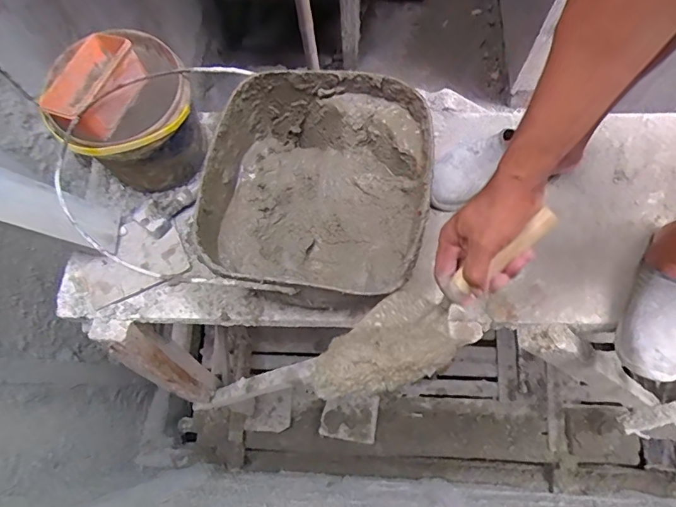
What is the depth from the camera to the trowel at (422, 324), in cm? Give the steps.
Edges: (316, 363), (556, 222)
True size parallel to the image plane ≈ 27.9 cm
Size in the image = √((556 − 316)² + (363 − 222)²) = 278 px
Focal length ≈ 460 px
Depth = focal length × true size / size in the image = 460 × 27.9 / 278 = 46.2 cm
